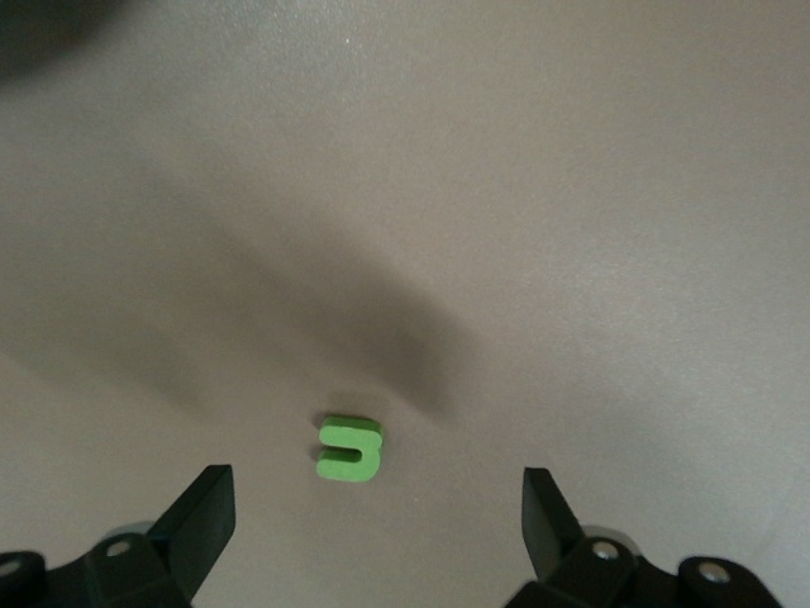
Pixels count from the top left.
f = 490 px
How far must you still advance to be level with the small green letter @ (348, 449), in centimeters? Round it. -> approx. 3 centimeters
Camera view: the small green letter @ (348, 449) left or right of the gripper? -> left
